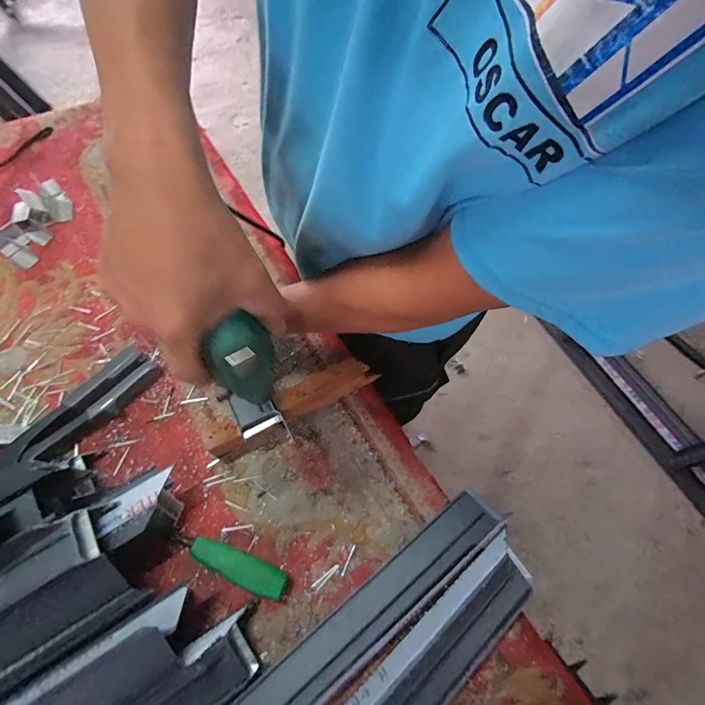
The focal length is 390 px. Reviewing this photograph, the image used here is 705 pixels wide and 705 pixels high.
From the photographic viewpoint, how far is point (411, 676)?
368 mm

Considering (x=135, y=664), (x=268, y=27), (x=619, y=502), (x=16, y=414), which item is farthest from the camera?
(x=619, y=502)

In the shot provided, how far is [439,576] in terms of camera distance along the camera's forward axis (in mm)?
411

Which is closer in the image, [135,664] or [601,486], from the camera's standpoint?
[135,664]

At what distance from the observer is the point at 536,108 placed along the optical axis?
0.15 metres

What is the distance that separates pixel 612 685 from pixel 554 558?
31.6cm

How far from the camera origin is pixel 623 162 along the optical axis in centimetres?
15.1

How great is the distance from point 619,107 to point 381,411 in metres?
0.42

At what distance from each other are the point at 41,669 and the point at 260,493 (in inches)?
9.23

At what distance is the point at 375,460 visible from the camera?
491 mm

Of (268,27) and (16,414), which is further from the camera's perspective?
(16,414)

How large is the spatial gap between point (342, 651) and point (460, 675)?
11.9cm

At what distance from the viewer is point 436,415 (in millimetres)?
1382

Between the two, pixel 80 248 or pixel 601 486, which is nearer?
pixel 80 248

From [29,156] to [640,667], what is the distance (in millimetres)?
1896

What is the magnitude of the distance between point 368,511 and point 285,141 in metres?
0.40

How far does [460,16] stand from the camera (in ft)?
0.55

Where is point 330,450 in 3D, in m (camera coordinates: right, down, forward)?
(-0.028, 0.123, 0.495)

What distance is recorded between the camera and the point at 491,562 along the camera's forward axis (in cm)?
42.1

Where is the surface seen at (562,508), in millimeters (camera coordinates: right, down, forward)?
(705, 525, 1322)

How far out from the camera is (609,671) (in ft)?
3.57

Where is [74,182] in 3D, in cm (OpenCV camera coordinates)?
(-49.1, -30.0, 69.3)

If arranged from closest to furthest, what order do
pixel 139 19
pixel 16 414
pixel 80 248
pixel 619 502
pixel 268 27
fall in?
pixel 139 19, pixel 268 27, pixel 16 414, pixel 80 248, pixel 619 502
